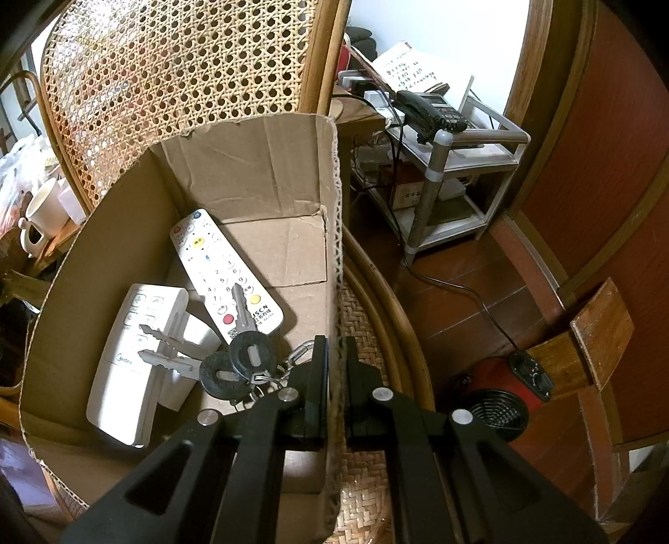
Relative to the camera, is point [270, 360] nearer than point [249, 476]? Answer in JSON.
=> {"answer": false}
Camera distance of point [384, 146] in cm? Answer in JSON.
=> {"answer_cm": 70.8}
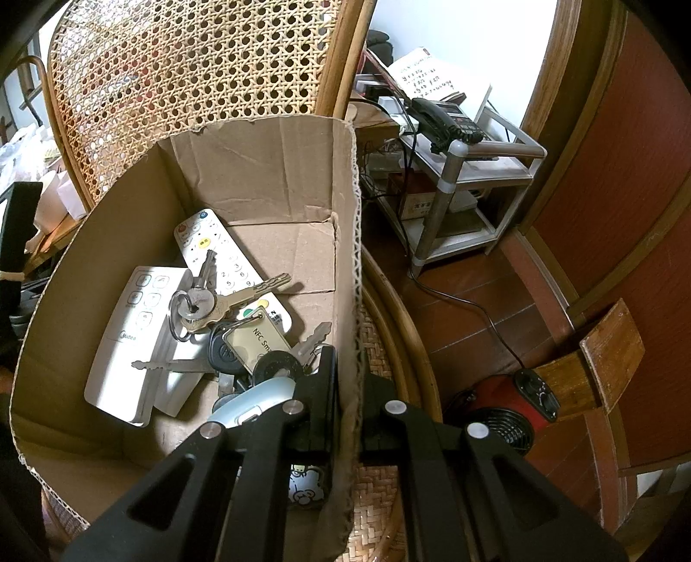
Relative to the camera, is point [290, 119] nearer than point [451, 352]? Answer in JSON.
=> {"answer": true}
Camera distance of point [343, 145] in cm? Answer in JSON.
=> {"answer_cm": 15.2}
